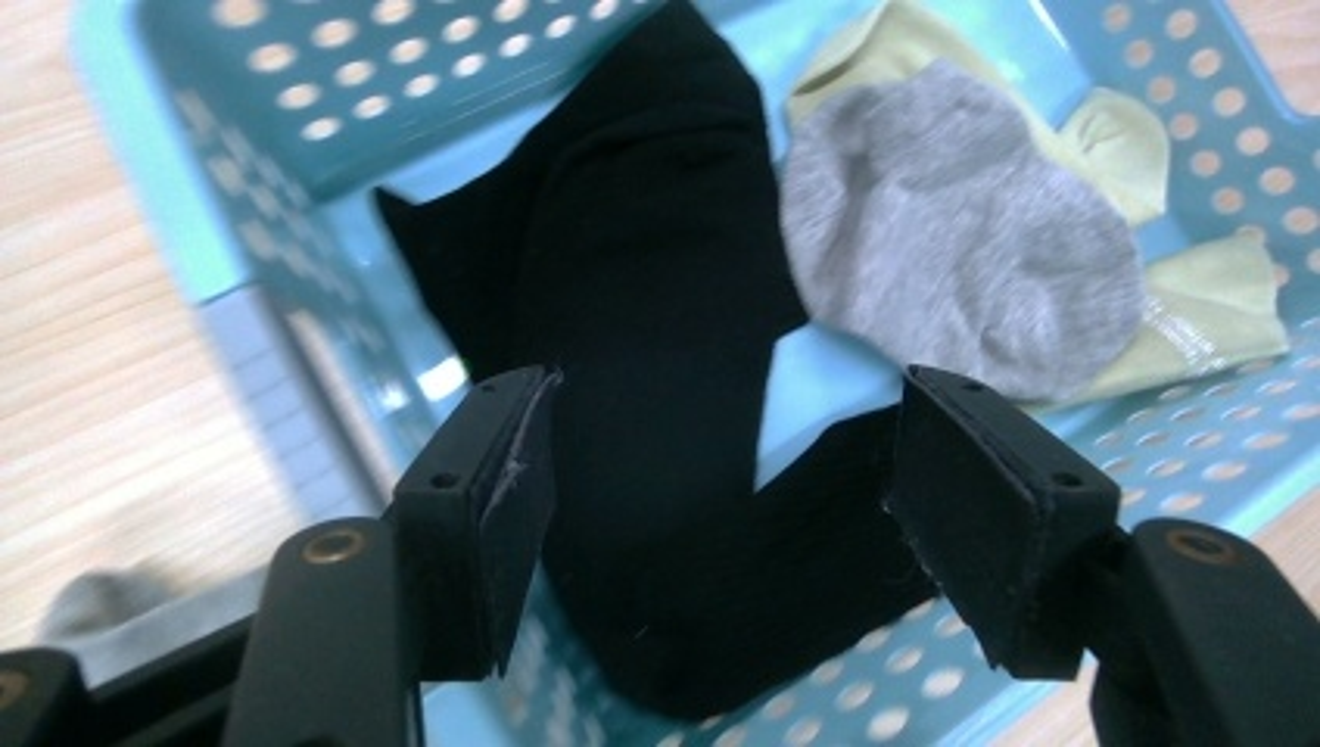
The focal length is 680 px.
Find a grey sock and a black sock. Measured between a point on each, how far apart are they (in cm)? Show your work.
Grey sock: at (951, 247), depth ≈ 20.9 cm
Black sock: at (655, 312), depth ≈ 20.2 cm
Gap across the image ≈ 9.4 cm
Depth gap = 20.9 - 20.2 = 0.7 cm
Straight-line distance = √(gap across the image² + depth gap²) = √(9.4² + 0.7²) = 9.4 cm
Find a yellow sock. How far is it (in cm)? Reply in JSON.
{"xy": [1231, 294], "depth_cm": 22.0}
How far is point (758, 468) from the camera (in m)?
0.212
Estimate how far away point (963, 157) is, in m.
0.195
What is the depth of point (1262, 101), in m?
0.212
